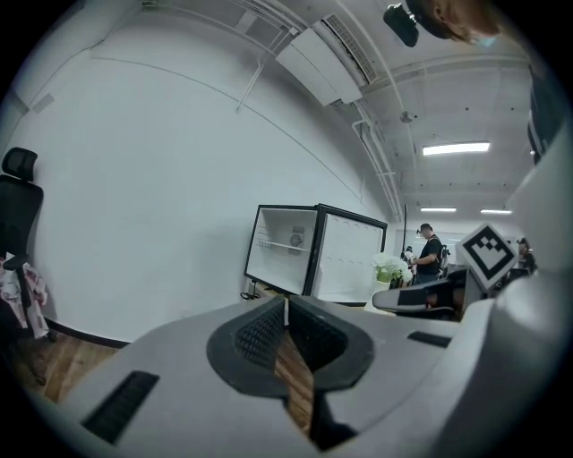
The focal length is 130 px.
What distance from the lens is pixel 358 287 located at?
59.7 centimetres

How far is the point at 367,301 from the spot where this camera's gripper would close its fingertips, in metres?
0.659

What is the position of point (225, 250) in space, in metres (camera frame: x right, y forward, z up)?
(-0.444, 0.942, -0.159)

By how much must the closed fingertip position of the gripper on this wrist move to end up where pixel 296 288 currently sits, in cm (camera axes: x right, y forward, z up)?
(5.3, 57.3, -26.3)

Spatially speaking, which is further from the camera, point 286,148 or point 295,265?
point 286,148

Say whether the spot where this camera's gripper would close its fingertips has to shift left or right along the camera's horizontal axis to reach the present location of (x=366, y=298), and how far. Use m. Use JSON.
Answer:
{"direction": "right", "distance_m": 0.396}

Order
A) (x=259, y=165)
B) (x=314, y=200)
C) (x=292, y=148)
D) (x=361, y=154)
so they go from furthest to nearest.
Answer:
(x=361, y=154)
(x=314, y=200)
(x=292, y=148)
(x=259, y=165)

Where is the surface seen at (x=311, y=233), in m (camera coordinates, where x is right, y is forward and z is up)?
(0.164, 0.849, -0.023)

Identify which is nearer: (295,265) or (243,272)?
(295,265)

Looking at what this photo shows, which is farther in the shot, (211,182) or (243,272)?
(243,272)

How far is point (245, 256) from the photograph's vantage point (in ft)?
3.439

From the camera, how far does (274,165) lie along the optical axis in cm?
116.6

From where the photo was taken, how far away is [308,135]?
1424mm

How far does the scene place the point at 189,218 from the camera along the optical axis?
2.531 feet

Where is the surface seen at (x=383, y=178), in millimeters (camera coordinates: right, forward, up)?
(2021, 2321, 1052)

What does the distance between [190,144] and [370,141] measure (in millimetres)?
2279

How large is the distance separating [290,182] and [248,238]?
26.93 inches

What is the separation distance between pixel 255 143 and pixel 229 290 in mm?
1235

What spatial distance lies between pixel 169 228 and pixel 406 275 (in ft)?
4.008

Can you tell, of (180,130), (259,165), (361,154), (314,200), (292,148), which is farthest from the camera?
(361,154)

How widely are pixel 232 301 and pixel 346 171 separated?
7.669 ft

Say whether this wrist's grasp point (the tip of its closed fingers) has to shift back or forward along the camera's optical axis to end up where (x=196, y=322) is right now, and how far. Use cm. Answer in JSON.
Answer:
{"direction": "back", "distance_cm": 5.0}

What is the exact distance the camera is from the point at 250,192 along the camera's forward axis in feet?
3.419

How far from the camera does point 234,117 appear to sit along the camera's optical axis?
87.8 centimetres

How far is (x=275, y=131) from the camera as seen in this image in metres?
1.139

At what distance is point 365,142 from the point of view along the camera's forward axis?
1650 millimetres

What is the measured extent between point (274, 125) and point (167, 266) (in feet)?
4.841
